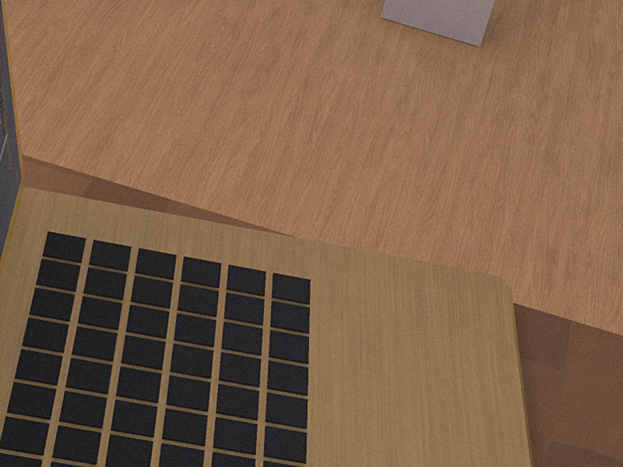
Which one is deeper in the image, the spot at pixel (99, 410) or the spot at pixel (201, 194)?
the spot at pixel (201, 194)
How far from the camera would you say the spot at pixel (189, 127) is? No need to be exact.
about 211 cm
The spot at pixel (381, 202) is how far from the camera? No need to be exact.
about 207 cm
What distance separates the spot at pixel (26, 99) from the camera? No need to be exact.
about 208 cm
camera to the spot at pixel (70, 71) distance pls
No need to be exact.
about 215 cm
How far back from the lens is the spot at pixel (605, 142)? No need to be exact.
about 230 cm
